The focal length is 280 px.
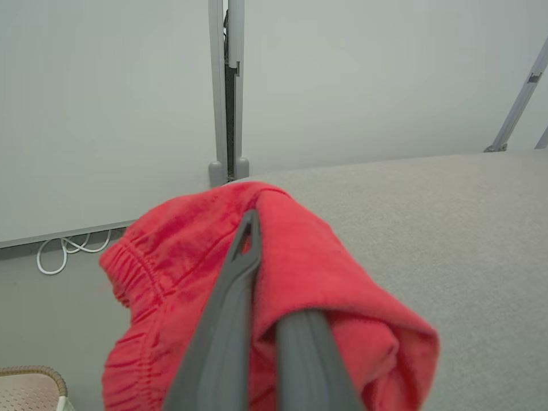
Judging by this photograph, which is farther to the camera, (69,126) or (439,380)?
(69,126)

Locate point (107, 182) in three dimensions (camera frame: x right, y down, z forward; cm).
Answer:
(-43.9, -6.1, 71.5)

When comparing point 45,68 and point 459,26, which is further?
point 459,26

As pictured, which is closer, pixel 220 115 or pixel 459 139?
pixel 220 115

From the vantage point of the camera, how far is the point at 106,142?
658mm

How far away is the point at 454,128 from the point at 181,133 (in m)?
0.963

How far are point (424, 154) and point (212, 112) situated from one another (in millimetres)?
809

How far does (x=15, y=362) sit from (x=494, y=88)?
1567 mm

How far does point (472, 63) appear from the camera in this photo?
87.1cm

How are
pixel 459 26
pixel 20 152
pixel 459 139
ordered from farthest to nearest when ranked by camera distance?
pixel 459 139 > pixel 459 26 > pixel 20 152

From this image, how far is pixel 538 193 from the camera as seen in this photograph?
1.669ft

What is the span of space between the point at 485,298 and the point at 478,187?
27.6 cm

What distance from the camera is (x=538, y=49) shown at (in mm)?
917

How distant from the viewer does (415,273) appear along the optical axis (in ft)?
1.113

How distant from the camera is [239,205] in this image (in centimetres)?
10.6

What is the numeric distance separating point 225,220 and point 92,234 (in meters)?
0.924

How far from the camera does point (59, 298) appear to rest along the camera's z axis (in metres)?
0.673

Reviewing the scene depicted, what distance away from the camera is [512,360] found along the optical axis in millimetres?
264

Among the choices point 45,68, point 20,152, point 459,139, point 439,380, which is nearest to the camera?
point 439,380

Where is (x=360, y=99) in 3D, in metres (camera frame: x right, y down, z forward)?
(0.254, -0.315, 0.825)

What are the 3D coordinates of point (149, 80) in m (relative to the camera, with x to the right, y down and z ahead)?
(-0.281, -0.284, 0.614)

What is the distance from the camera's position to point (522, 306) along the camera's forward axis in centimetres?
30.9

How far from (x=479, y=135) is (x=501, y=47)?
332 millimetres
